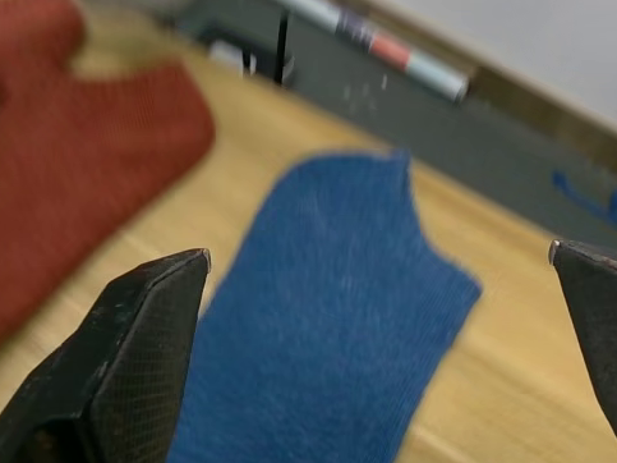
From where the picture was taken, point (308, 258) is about 195 mm away.
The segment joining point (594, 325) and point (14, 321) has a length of 185 mm.
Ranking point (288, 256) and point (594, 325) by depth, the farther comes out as point (288, 256).
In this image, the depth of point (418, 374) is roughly 176 mm.
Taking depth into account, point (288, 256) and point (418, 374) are 65 mm apart.
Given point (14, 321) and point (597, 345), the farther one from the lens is point (14, 321).
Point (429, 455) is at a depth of 165 mm.
